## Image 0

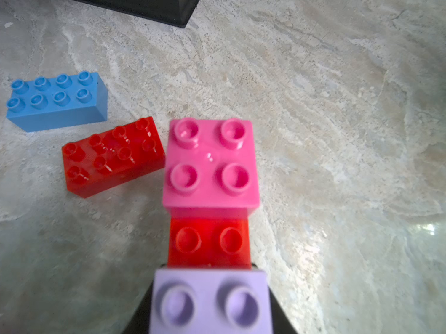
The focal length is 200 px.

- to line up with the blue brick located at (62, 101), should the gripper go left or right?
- left
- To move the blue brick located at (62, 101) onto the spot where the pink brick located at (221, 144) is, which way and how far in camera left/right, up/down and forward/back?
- right by 10.8 centimetres, then down by 3.4 centimetres, then back by 7.3 centimetres
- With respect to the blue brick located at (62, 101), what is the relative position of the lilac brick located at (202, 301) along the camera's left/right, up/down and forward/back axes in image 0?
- right by 10.2 centimetres, then down by 7.4 centimetres, then back by 9.0 centimetres
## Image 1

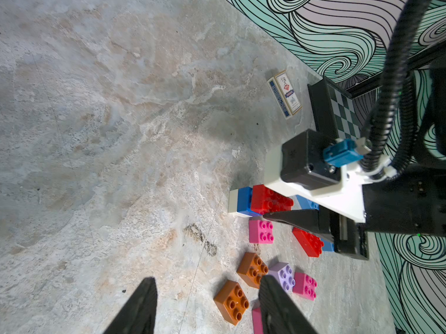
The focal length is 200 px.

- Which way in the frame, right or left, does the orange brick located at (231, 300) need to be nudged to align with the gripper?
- left
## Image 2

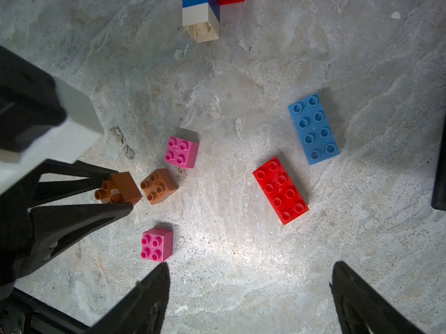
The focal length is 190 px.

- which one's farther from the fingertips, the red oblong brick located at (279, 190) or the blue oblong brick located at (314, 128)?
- the blue oblong brick
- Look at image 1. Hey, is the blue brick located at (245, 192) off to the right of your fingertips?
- yes
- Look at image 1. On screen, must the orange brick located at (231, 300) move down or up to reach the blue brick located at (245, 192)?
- up
